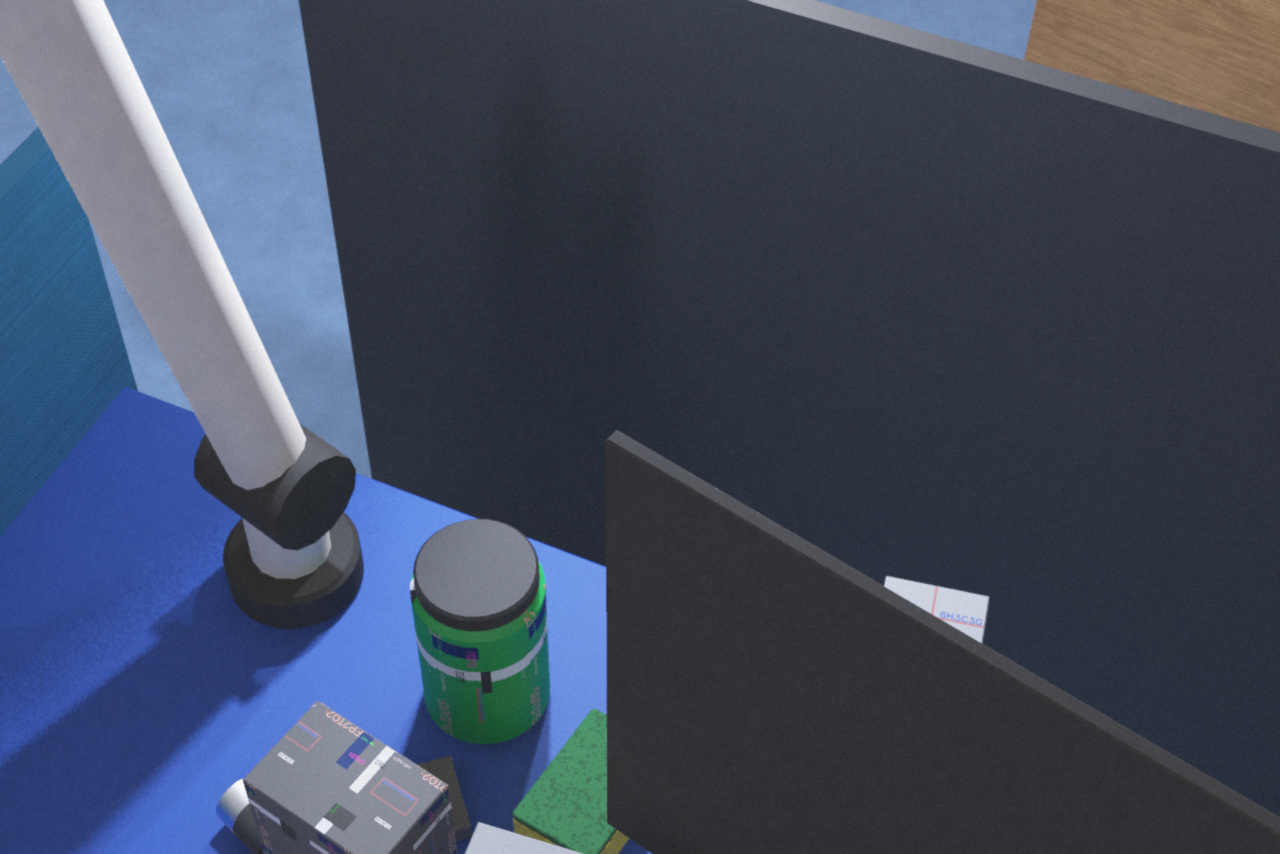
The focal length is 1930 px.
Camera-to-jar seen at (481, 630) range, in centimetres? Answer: 117 cm
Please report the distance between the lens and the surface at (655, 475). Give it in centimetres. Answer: 84 cm
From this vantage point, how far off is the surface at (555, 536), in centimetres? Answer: 196 cm
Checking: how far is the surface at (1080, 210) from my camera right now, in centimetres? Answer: 137 cm
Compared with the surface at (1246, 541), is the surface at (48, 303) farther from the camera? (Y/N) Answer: N
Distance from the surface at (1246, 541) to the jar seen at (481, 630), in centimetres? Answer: 69 cm
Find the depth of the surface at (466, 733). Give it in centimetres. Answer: 126 cm
